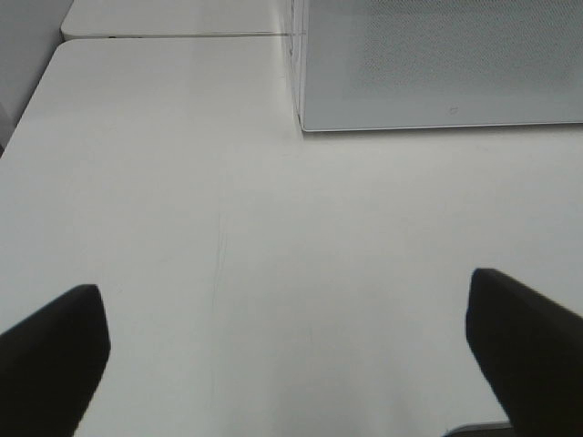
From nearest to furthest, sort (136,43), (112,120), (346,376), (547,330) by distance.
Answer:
1. (547,330)
2. (346,376)
3. (112,120)
4. (136,43)

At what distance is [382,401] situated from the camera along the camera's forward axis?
35.1cm

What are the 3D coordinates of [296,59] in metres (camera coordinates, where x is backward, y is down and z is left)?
(-0.525, -0.162, -0.008)

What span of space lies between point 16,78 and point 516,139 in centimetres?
63.5

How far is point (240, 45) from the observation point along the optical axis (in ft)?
2.287

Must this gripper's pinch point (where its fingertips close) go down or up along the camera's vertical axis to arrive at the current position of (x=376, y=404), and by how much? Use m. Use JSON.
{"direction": "down", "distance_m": 0.127}

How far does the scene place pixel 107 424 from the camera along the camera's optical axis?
1.111 feet

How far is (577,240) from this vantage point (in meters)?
0.452

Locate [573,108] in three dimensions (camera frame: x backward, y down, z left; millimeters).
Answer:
(-537, -106, -335)

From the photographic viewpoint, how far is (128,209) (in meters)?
0.478

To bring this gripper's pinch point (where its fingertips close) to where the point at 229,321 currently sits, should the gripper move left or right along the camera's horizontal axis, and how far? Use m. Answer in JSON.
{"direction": "left", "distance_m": 0.053}

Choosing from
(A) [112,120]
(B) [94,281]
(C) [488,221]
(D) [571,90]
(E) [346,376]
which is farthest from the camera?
(A) [112,120]

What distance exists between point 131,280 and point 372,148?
1.007 ft

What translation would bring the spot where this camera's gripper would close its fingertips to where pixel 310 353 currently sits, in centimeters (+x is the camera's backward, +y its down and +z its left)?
(-25.5, 9.7, -1.7)

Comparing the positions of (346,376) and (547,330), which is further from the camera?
(346,376)

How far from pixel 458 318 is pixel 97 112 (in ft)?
1.608

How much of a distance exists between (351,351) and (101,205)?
299 millimetres

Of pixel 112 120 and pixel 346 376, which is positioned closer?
pixel 346 376

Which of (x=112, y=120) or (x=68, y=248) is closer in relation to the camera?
(x=68, y=248)

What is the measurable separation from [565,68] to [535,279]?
0.788 feet

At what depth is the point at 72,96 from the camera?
2.002 ft

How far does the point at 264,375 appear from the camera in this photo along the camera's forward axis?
363mm

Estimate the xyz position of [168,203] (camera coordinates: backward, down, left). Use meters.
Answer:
(-0.484, 0.005, 0.130)

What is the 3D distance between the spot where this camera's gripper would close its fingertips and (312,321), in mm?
285

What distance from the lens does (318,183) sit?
50.4 centimetres

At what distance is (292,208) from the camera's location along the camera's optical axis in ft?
1.576

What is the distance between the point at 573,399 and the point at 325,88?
0.441 m
